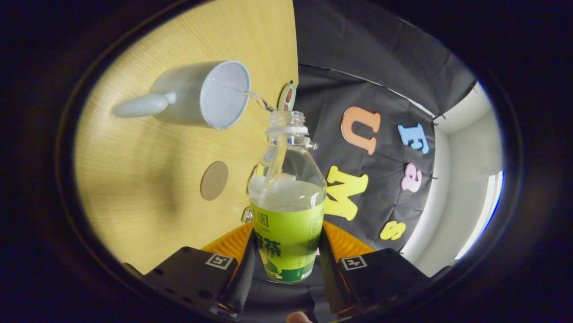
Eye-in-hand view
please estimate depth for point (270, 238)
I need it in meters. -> I'd say 0.102 meters.
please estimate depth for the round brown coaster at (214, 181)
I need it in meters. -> I'd say 0.351 meters.
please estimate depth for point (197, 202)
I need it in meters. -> I'd say 0.286 meters.
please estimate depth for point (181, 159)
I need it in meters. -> I'd say 0.210 meters.
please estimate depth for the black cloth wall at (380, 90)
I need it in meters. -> I'd say 0.801 meters.
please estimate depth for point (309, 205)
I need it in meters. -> I'd say 0.098 meters.
